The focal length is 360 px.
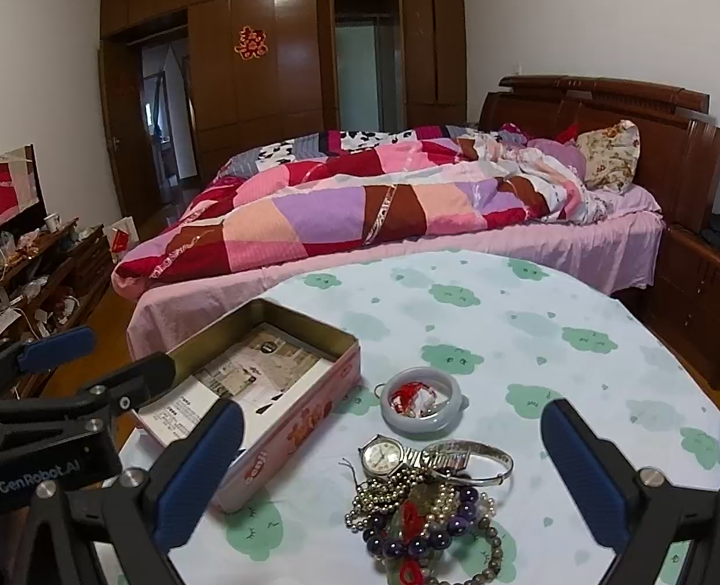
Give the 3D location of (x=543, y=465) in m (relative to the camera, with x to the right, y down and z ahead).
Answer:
(0.145, 0.140, 0.234)

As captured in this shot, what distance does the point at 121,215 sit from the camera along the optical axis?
2875mm

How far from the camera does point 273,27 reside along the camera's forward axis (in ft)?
8.186

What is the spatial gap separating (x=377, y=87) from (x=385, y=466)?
13.747 feet

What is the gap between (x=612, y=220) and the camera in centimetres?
107.8

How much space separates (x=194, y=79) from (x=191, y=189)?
1.734m

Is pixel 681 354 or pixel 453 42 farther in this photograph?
pixel 453 42

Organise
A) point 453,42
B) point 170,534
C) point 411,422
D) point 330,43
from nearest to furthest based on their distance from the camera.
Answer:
point 170,534
point 411,422
point 330,43
point 453,42

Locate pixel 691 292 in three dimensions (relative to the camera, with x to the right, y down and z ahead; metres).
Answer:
(1.261, -0.010, 0.923)

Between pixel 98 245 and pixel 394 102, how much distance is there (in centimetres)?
289.6

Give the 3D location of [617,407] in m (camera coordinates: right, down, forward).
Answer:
(0.243, 0.110, 0.261)

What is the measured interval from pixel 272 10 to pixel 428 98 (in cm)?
174.5

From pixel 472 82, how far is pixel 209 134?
8.427 ft

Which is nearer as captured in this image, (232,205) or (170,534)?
(170,534)

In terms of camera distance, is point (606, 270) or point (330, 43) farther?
point (330, 43)

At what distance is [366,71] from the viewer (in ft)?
11.561

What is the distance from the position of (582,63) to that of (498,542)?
2.480m

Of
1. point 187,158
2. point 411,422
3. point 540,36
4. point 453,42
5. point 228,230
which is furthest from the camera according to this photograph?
point 187,158

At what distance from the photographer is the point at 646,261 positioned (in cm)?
107.7

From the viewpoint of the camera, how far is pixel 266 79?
273.7cm

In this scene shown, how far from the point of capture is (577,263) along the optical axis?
102.2cm

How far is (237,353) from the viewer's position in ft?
1.261

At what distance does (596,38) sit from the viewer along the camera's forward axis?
135.8 centimetres
